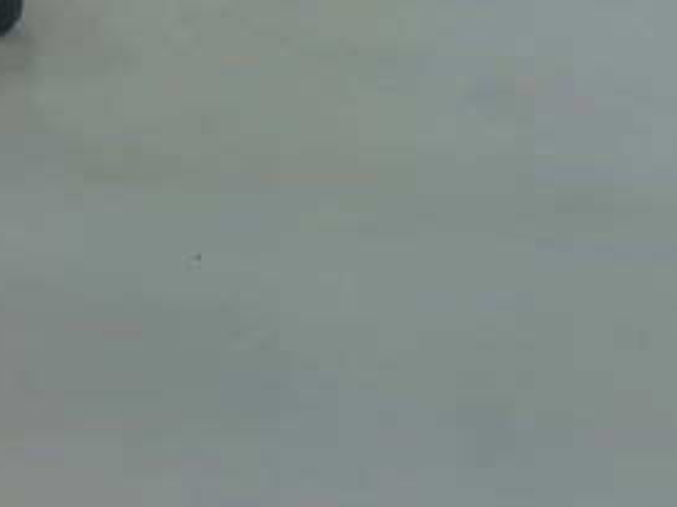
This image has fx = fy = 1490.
Camera-to-pixel x=604, y=500 range? Tell me briefly.
Maybe 48.7 cm.
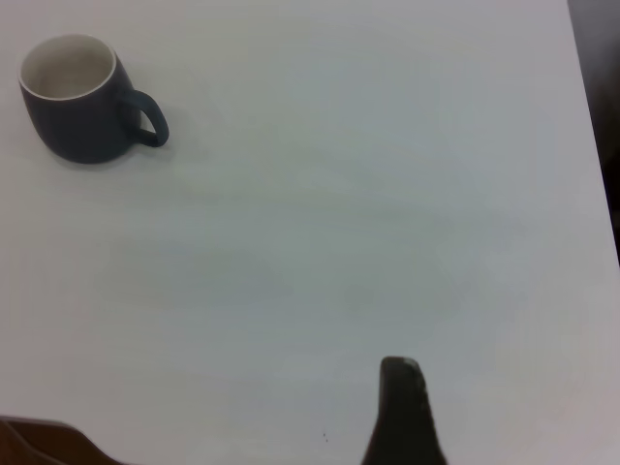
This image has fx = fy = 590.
Camera-to-pixel x=417, y=112 range? Tell me briefly.
Maybe 59.7 cm.
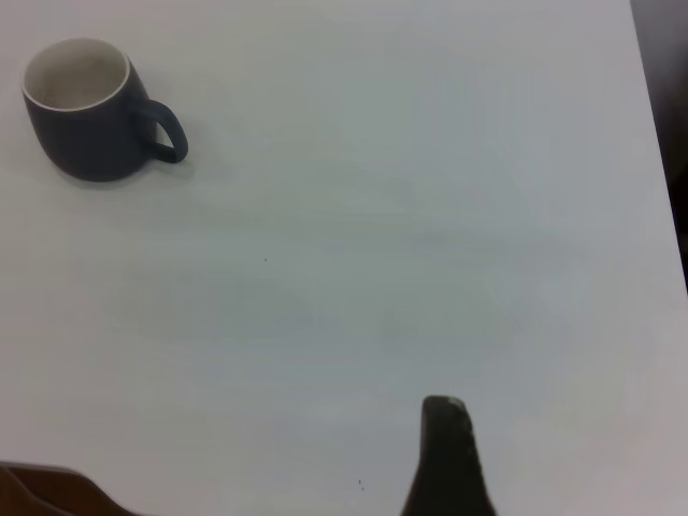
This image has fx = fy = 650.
Camera-to-pixel x=579, y=242 range? Tell me briefly.
Maybe 54.3 cm.
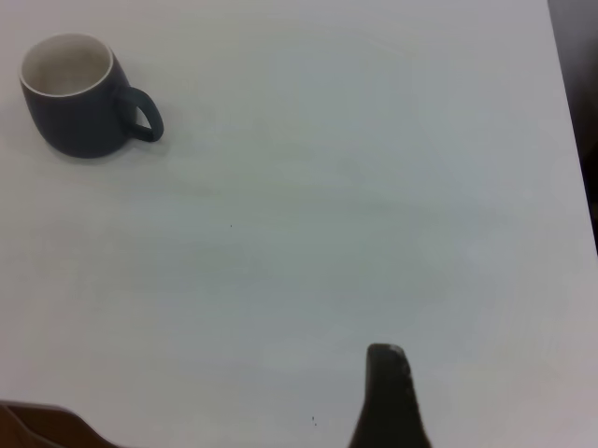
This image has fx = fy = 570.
Camera-to-pixel x=490, y=375 range? Tell me briefly.
Maybe 46.8 cm.
